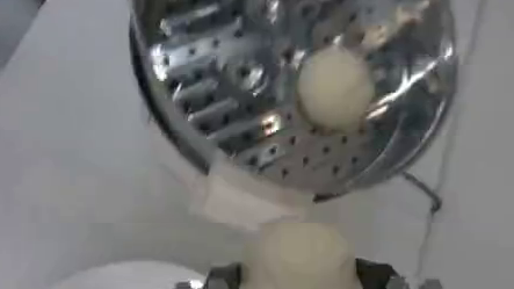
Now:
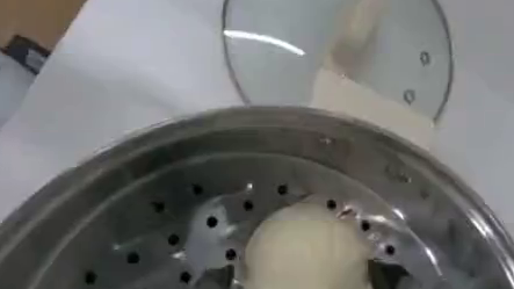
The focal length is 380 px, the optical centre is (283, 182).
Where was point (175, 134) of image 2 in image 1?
out of view
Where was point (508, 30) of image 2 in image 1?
out of view
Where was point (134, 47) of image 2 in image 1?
out of view
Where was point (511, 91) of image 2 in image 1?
out of view
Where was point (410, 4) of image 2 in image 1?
out of view
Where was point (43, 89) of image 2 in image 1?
out of view
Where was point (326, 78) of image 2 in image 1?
out of view
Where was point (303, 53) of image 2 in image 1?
out of view
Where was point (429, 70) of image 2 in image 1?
out of view
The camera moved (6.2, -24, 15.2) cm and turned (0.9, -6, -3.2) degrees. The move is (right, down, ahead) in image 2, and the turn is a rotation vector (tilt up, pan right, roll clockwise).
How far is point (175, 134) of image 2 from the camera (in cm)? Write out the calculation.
Match in image 1: out of view, so can't triangulate
Depth by eye ≈ 16.1 cm
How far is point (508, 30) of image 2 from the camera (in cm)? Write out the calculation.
Match in image 1: out of view, so can't triangulate
Depth by eye ≈ 50.0 cm
